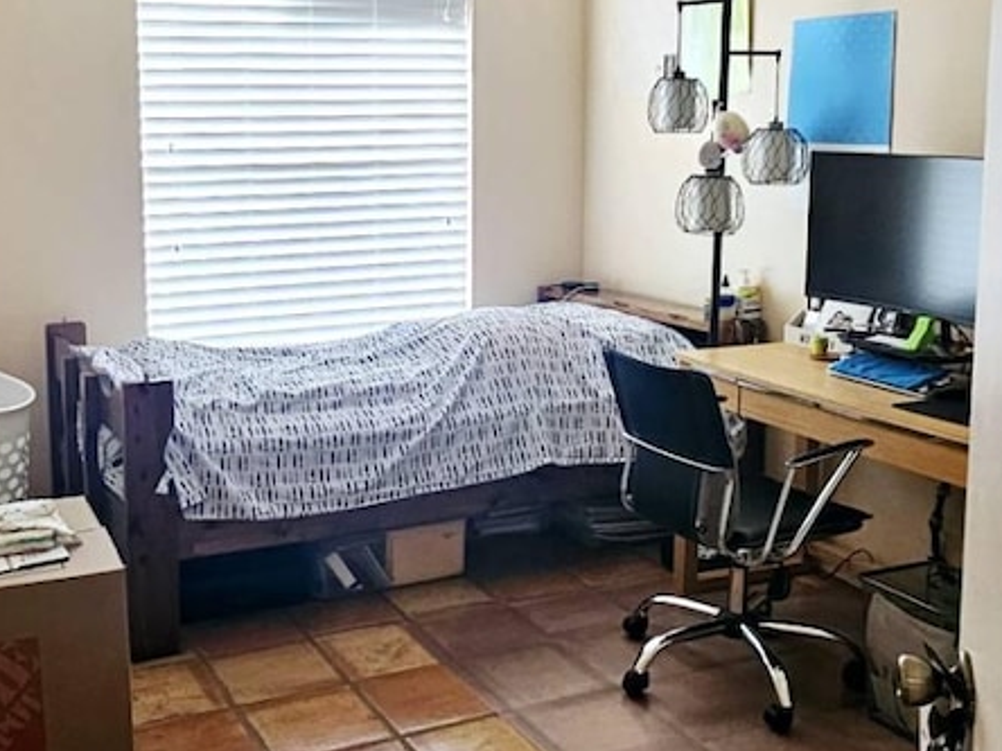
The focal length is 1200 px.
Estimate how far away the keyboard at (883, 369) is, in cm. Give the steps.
Edges: (829, 369), (939, 375)
Real size ≈ 28.2 cm
Apparent size = √((939 − 829)² + (375 − 369)²) = 110 px
Depth = focal length × real size ÷ apparent size = 1200 × 28.2 ÷ 110 = 307.6 cm
